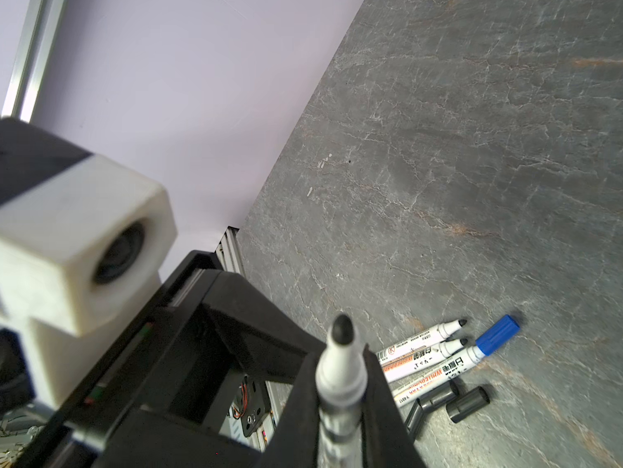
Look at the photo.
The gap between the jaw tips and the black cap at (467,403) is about 19 centimeters.
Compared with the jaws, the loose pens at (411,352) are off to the right.
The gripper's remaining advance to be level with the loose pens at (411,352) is 12 centimeters.
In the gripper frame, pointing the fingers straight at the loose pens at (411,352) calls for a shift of 7 centimeters to the right and 15 centimeters down.
